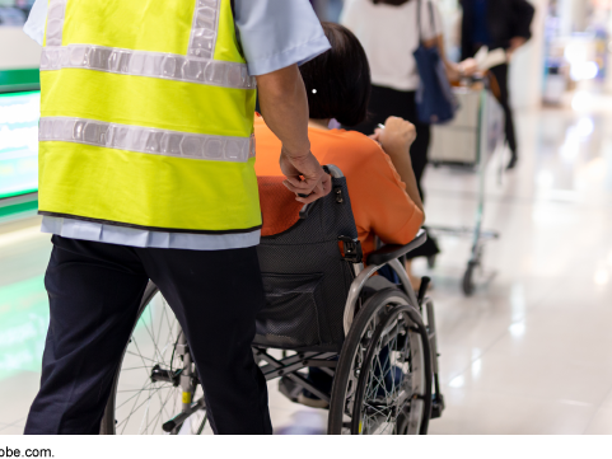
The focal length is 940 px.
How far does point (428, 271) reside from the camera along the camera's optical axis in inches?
179

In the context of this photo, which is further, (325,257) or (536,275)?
(536,275)

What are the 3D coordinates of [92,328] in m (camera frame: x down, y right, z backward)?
(0.17, -0.36, -1.55)

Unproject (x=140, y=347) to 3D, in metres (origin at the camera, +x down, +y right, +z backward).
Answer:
(0.37, -0.51, -2.89)

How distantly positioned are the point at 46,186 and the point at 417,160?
8.49 ft

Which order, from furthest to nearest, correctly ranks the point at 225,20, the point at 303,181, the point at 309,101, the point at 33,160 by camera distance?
1. the point at 33,160
2. the point at 309,101
3. the point at 303,181
4. the point at 225,20

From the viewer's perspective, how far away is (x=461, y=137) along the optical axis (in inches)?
171

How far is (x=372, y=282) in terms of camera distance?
83.3 inches

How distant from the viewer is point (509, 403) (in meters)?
2.93

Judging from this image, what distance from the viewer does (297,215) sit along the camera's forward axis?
1.92m

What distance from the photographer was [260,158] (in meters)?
2.05

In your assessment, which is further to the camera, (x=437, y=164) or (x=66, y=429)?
(x=437, y=164)

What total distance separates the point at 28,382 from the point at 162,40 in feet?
5.73

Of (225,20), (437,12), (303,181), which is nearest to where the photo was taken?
(225,20)

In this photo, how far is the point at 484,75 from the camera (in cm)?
446

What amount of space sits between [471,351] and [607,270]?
1597 mm

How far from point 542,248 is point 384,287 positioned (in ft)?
10.8

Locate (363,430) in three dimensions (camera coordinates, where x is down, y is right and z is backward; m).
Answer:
(0.44, 0.12, -2.04)

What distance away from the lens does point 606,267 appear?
4.76 meters

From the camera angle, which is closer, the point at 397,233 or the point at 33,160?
the point at 397,233

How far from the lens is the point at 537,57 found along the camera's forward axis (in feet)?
47.2

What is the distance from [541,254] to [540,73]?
10244 millimetres

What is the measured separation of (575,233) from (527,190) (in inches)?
60.8
